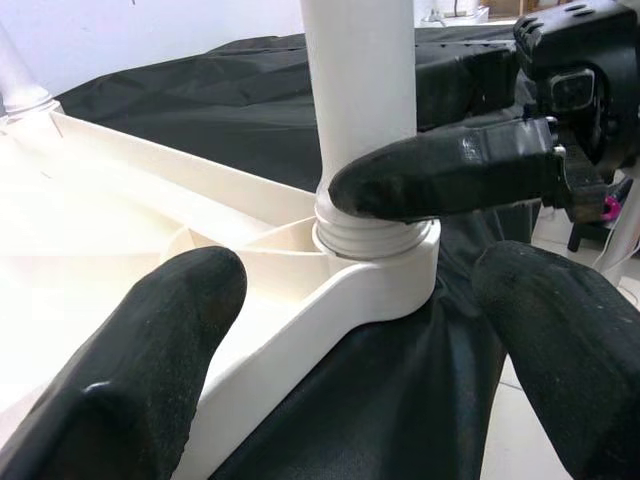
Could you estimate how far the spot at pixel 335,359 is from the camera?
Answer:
16.5 cm
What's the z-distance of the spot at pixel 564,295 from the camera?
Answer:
6.9 cm
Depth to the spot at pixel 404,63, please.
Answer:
13.8 cm
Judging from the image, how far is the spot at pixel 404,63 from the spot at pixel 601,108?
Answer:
6.6 cm
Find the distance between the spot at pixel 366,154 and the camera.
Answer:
14.8 cm
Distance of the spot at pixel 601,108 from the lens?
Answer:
13.0 cm
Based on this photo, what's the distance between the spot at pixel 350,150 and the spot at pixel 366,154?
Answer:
0.7 cm
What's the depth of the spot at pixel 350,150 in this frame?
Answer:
15.1 cm
